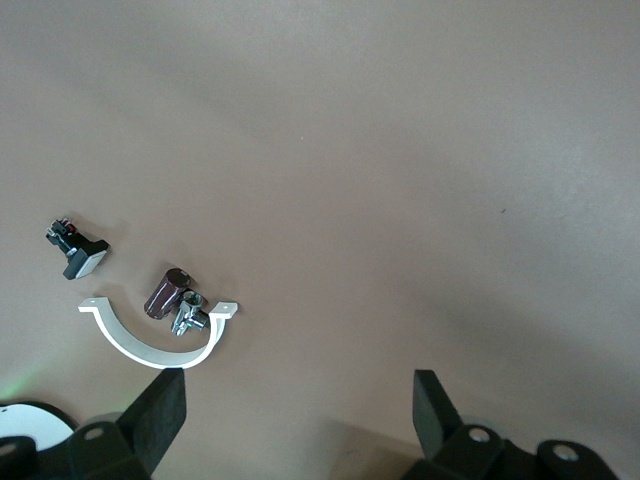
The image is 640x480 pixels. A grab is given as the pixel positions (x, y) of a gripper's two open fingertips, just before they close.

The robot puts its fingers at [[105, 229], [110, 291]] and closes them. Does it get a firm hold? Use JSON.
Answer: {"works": false, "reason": "slips"}

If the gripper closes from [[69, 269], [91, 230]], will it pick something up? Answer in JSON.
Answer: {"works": true}

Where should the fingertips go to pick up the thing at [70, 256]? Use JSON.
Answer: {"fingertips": [[47, 221], [105, 265]]}

